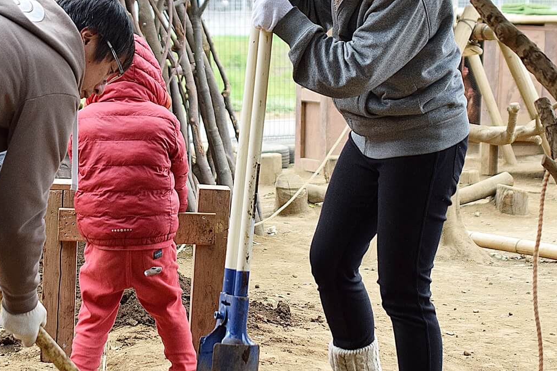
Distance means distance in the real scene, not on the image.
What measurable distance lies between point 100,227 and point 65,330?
24.9 inches

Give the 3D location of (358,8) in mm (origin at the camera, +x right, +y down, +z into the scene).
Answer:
(220, -489, 2694)

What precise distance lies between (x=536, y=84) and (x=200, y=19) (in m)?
5.09

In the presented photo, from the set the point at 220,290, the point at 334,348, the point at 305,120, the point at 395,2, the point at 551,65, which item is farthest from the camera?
the point at 305,120

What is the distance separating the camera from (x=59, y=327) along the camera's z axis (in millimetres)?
3584

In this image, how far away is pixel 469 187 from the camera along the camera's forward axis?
8.06 m

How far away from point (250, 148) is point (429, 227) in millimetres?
653

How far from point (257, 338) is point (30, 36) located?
8.06ft

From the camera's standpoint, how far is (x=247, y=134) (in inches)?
120

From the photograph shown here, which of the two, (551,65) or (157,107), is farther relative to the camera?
(157,107)

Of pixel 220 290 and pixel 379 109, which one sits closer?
pixel 379 109

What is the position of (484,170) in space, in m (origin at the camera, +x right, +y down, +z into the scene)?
(1.95, -0.14, 9.37)

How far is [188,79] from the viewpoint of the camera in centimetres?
604

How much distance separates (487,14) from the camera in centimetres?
189

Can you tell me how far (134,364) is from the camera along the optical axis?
12.7ft

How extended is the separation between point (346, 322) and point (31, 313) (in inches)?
41.3

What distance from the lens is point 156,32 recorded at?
5736 mm

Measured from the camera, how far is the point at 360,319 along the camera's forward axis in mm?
3010

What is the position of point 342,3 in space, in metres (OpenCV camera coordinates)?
(0.18, -0.51, 2.70)

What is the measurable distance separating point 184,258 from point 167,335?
261 cm

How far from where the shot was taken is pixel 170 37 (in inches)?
226

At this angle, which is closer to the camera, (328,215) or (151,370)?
(328,215)

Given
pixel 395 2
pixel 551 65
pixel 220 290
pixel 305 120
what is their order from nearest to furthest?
pixel 551 65
pixel 395 2
pixel 220 290
pixel 305 120
